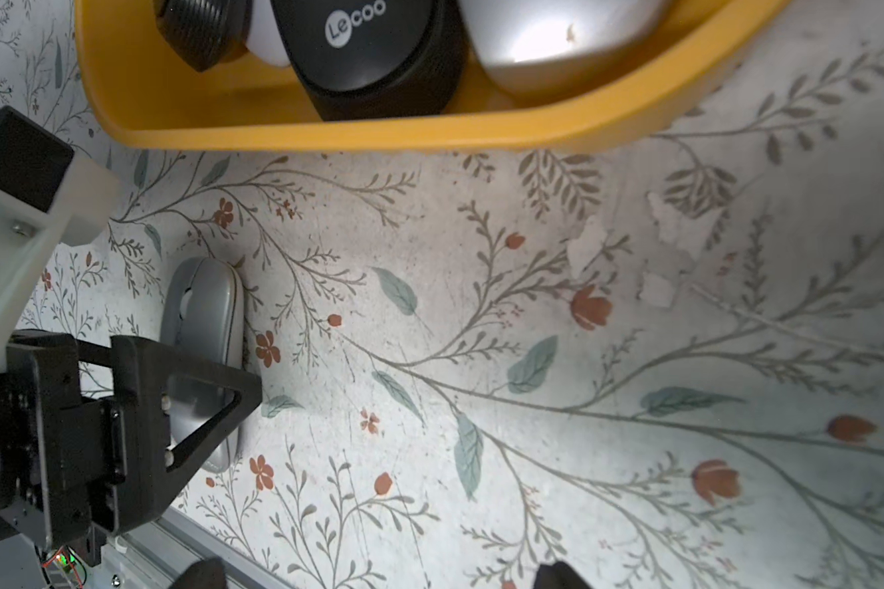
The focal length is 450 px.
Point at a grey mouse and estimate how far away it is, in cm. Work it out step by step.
Pixel: (559, 0)
Edge pixels: (463, 17), (659, 17)
Size in the image = 659 - 463 = 196 px
Actual size ~ 5.2 cm
Distance from the camera = focal length * actual size / size in the image = 450 * 5.2 / 196 = 11.9 cm
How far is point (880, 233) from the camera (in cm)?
10.8
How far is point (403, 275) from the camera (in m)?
0.186
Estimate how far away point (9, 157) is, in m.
0.163
